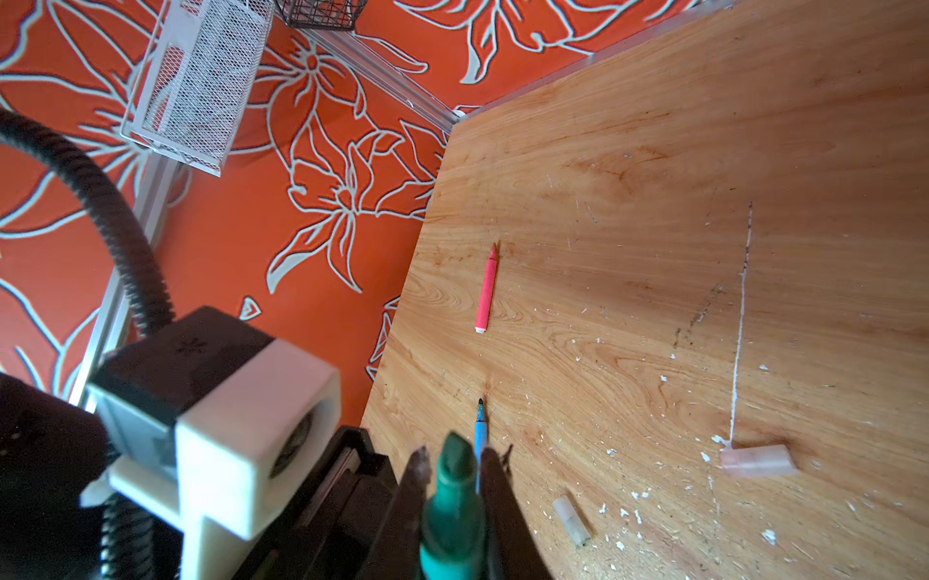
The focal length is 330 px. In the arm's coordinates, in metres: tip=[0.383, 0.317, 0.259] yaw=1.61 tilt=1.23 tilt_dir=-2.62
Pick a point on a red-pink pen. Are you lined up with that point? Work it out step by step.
Red-pink pen: at (486, 289)
Spot straight below the gripper: (450, 466)
Offset right in the image ≈ -0.205 m, after correcting for the viewing angle (in raw pixels, the point is right of the landing spot)
Offset up in the image ≈ 0.217 m
Image right, in the arm's axes = (cos(yaw), sin(yaw)) = (cos(1.61), sin(1.61)) = (-0.039, 0.999)
Image up, in the arm's axes = (-sin(yaw), cos(yaw)) = (-0.999, -0.039)
Move = offset right * image right + offset up * image up = -0.205 * (-0.039, 0.999) + 0.217 * (-0.999, -0.039) = (-0.209, -0.213) m
Target = tip + move = (0.383, 0.317) + (-0.209, -0.213) = (0.174, 0.104) m
Length of the move = sqrt((-0.209)^2 + (-0.213)^2) = 0.298 m
Lined up (within 0.02 m)? 0.298 >= 0.02, so no
